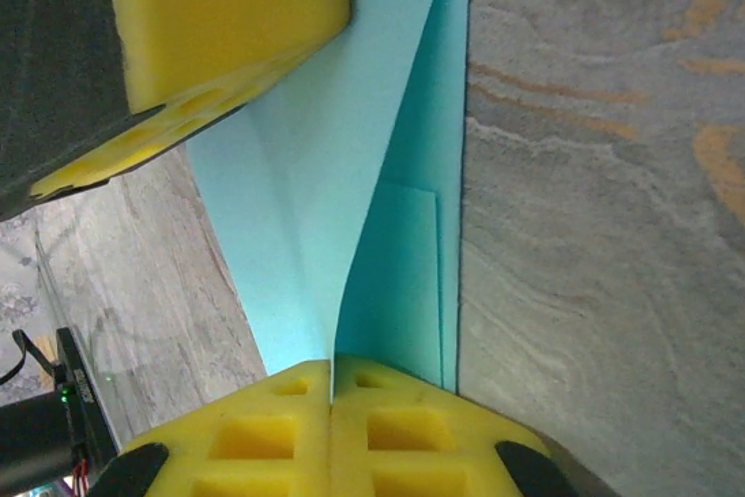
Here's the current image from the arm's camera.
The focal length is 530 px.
(1) Check whether the paper located at <289, 172> sits less than 3 centimeters away from the jaw tips. Answer yes or no.
Solution: no
